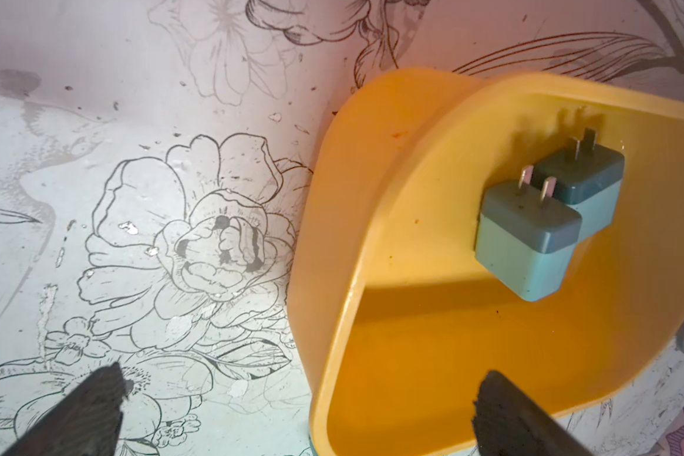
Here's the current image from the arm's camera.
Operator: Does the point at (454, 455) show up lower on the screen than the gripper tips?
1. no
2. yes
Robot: 2
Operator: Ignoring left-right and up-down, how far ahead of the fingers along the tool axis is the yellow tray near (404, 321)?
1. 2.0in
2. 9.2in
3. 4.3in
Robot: 3
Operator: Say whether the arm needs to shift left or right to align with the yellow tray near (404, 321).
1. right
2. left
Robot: 1
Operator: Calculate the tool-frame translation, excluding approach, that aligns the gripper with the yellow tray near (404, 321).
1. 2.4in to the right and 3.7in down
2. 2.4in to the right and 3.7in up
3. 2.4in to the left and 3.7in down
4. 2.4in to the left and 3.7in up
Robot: 1
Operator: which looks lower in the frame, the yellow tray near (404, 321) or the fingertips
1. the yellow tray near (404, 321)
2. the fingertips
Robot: 2
